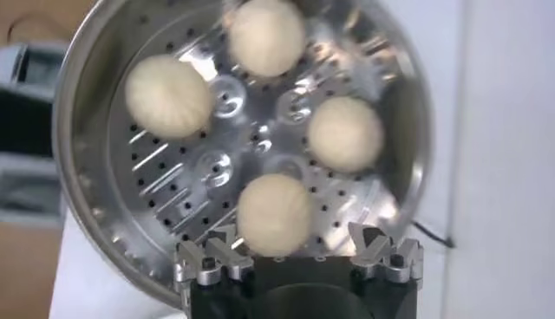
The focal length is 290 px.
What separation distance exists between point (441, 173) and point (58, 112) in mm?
498

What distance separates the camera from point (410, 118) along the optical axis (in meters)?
0.25

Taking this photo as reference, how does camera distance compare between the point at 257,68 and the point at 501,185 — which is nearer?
the point at 257,68

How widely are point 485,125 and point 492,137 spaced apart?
1.00 inches

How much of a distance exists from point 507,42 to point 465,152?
166 millimetres

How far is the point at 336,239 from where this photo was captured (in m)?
0.30

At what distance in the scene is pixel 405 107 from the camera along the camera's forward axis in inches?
9.88

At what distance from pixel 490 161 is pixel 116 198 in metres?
0.47

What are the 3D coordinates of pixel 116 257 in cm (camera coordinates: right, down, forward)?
(-11.5, 6.6, 20.0)

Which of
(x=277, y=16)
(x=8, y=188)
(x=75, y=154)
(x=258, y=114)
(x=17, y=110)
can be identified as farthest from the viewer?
(x=8, y=188)

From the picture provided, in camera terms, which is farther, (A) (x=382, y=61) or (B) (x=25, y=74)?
(B) (x=25, y=74)

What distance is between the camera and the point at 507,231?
0.37m

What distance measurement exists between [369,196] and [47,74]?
42.47 inches

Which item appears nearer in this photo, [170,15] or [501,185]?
[170,15]

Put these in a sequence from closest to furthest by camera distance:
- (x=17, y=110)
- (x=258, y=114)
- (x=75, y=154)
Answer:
(x=75, y=154)
(x=258, y=114)
(x=17, y=110)

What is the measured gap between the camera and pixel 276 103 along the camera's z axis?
29.8cm

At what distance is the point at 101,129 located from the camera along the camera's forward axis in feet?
0.85

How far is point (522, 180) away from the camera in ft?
1.19

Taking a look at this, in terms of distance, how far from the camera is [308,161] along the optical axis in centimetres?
29.9

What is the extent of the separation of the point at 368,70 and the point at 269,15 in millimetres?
111

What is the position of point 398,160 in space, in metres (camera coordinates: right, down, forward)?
(0.109, -0.002, 0.266)

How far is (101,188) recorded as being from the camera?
24.7cm

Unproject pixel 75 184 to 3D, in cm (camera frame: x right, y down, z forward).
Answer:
(-14.4, 1.5, 20.0)
